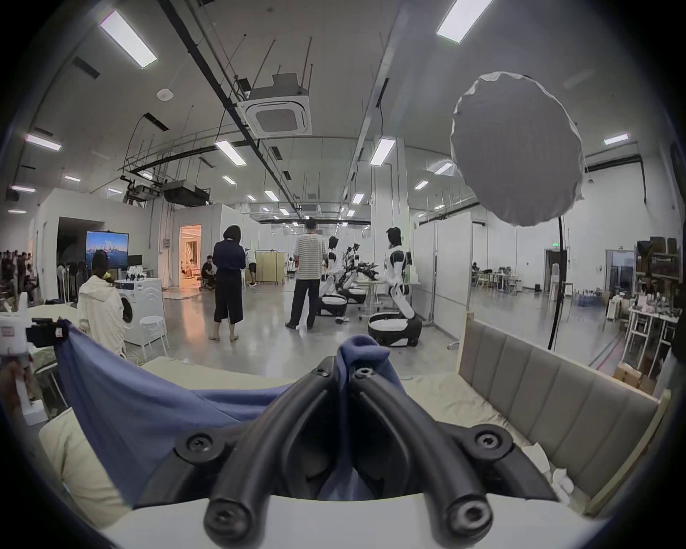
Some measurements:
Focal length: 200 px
What is the distance between the camera and pixel <346, 268> (metres)?
4.09

What's the depth of pixel <424, 146> in this frame (metres)?
5.91

Depth estimate for pixel <375, 306>, please. (in metres)
4.79

